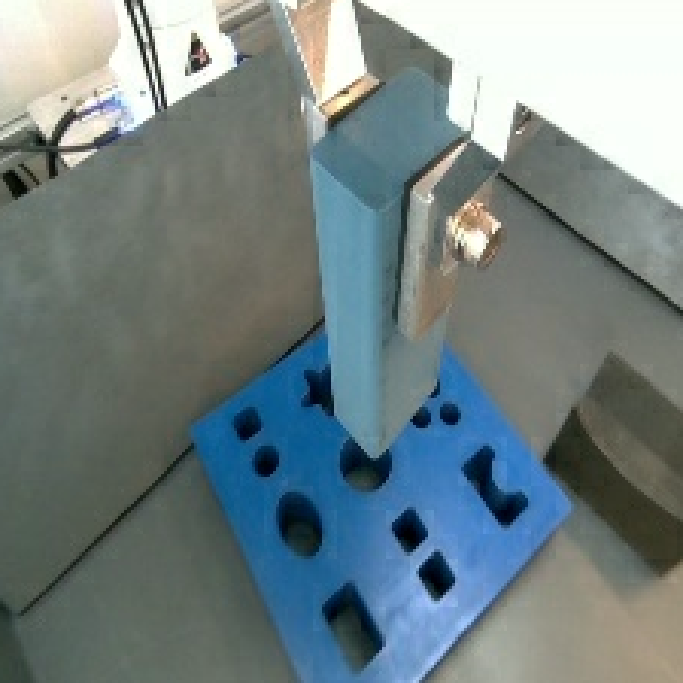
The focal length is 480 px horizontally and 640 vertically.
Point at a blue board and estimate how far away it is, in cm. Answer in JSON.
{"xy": [368, 572], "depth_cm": 35.6}
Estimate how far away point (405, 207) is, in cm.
12.1
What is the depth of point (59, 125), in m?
0.60
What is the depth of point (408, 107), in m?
0.13
